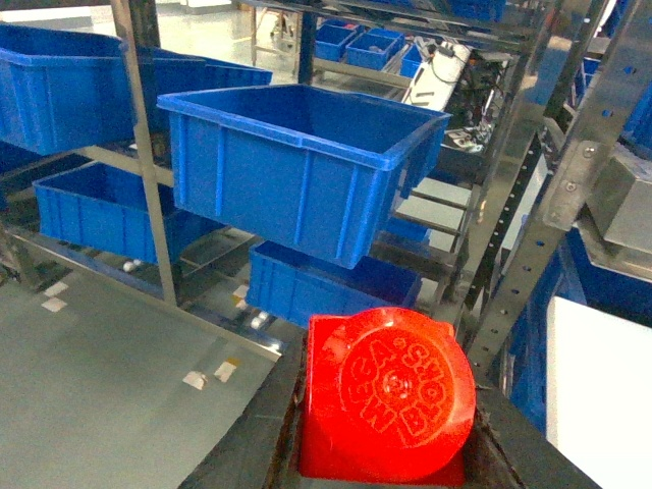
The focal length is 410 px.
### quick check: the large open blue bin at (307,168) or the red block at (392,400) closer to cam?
the red block

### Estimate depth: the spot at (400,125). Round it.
about 94 cm

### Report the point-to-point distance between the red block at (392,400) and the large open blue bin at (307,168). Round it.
about 49 cm

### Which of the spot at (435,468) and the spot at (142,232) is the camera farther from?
the spot at (142,232)

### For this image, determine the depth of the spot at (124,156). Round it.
about 85 cm

